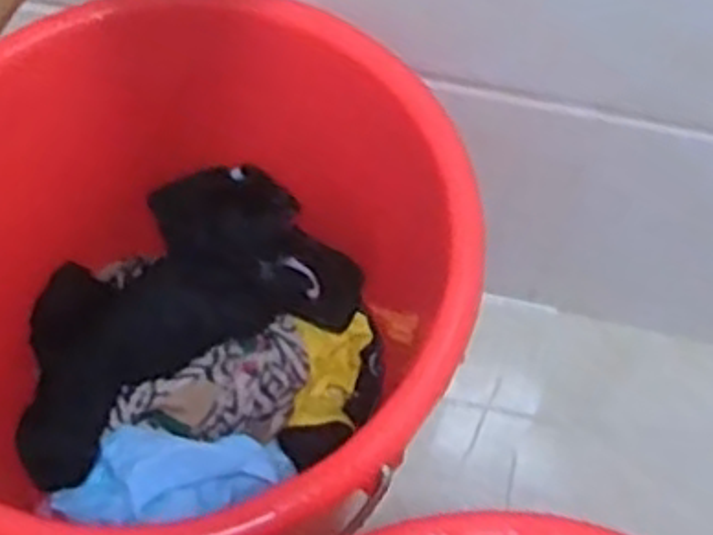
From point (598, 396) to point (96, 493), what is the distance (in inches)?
17.00

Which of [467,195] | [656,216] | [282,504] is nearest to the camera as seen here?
[282,504]

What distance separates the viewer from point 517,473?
36.46 inches

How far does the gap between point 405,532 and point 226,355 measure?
32.7 cm

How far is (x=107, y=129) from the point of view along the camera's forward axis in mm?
746

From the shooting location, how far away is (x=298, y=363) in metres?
0.811

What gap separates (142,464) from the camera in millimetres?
792

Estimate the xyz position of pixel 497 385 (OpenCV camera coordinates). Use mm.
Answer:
(124, 104, 952)

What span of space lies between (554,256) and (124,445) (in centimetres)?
39.8

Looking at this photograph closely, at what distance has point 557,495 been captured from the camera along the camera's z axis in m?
0.916

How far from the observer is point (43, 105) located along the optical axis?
2.278ft

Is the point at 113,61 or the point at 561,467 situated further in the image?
the point at 561,467

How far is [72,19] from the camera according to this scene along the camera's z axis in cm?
66.5

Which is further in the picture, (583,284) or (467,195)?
(583,284)

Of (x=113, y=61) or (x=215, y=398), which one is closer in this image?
(x=113, y=61)

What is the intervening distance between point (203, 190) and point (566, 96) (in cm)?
27.3

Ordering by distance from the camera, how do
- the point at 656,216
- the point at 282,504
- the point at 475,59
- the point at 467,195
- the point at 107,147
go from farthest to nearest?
the point at 656,216 > the point at 107,147 > the point at 475,59 > the point at 467,195 > the point at 282,504

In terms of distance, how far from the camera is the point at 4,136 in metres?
0.692

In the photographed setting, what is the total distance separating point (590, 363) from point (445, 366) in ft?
1.339

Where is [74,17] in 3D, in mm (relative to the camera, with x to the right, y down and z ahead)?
(-179, -158, 664)

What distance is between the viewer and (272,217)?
2.576ft

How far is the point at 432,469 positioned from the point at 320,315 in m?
0.213

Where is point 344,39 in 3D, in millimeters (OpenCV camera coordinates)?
(-8, -141, 657)
